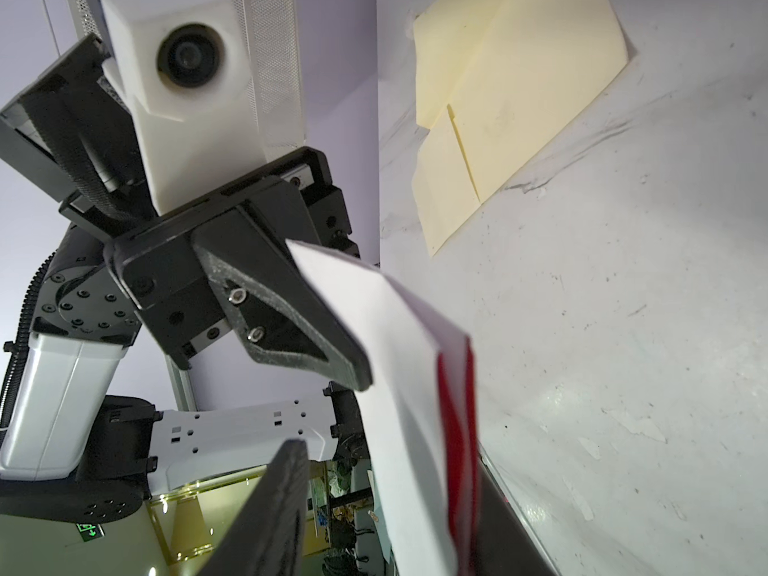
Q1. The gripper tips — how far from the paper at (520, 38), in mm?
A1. around 282 millimeters

